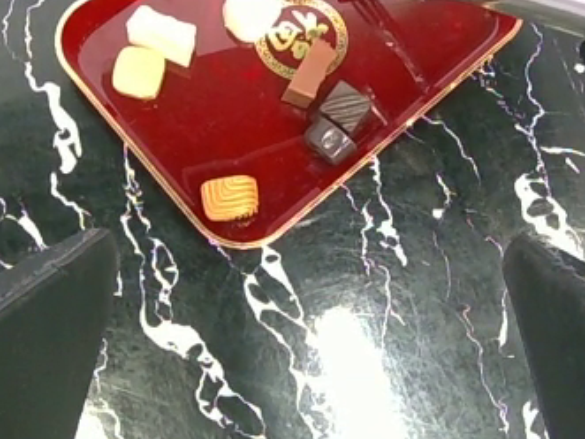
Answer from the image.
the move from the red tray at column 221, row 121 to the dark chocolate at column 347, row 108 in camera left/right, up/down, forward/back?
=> Right: 6.9 cm, then up: 0.7 cm, then back: 0.3 cm.
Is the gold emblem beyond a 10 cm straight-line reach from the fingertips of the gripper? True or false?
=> True.
